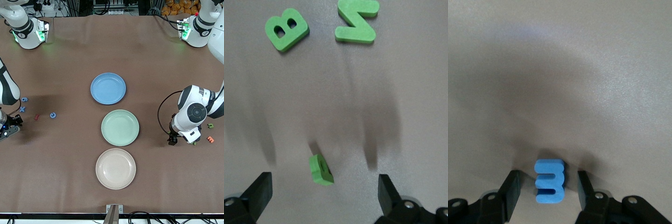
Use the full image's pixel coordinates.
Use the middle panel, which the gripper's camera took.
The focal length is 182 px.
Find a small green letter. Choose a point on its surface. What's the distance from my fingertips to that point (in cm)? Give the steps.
Where the fingertips would meet: at (325, 182), depth ≈ 16.4 cm
Small green letter: at (320, 169), depth ≈ 14.7 cm
Forward = object depth - fingertip depth = 14.7 - 16.4 = -1.7 cm
Right of the fingertips ≈ -0.3 cm
Down from the fingertips ≈ -1.7 cm
Distance = √(forward² + right² + down²) = √((-1.7)² + (-0.3)² + (-1.7)²) = 2.4 cm
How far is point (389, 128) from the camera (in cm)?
15.9
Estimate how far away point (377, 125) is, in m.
0.159
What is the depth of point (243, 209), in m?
0.100
